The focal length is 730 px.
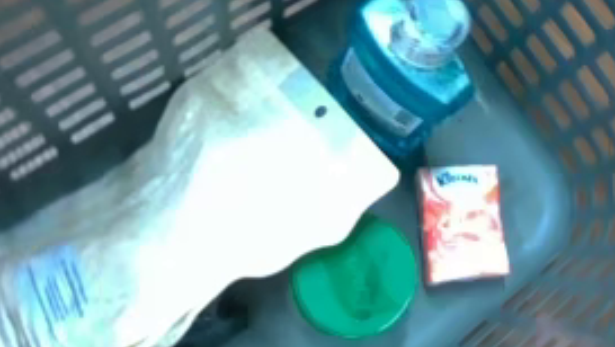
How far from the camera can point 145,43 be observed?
407 mm

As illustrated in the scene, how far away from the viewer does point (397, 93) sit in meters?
0.384

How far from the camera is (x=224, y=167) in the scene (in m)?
0.409

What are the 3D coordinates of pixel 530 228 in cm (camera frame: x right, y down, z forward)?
(15.2, 3.8, 48.3)

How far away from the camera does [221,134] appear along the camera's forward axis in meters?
0.422

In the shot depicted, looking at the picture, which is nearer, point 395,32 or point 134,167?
point 395,32

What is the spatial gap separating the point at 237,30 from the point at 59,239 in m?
0.154

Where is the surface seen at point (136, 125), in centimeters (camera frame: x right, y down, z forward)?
(-10.0, -3.0, 47.6)

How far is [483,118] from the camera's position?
49.6 centimetres

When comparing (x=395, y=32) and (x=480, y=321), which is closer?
(x=395, y=32)

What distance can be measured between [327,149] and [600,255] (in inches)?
6.69

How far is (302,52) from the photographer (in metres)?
0.496

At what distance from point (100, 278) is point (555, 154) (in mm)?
290

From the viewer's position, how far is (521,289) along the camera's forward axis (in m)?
0.454

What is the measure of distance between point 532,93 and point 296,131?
0.168 metres

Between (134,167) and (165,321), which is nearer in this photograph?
(165,321)

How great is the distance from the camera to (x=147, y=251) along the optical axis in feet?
1.290

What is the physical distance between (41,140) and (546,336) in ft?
0.952

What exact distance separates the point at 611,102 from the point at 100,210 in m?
0.296

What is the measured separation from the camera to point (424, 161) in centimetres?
48.9

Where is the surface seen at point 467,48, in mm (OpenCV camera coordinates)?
(112, -87, 499)
